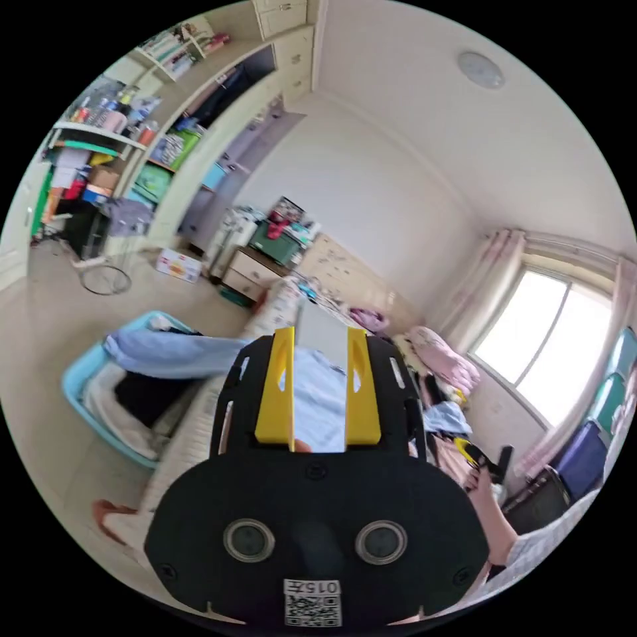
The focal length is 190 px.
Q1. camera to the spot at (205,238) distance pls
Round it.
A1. 188 cm, roughly.

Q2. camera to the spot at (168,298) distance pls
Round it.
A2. 108 cm, roughly.

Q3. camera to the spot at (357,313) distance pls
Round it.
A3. 205 cm, roughly.

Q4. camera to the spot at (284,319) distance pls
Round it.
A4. 87 cm, roughly.

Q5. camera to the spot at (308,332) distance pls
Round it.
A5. 87 cm, roughly.

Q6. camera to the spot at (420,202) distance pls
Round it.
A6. 185 cm, roughly.

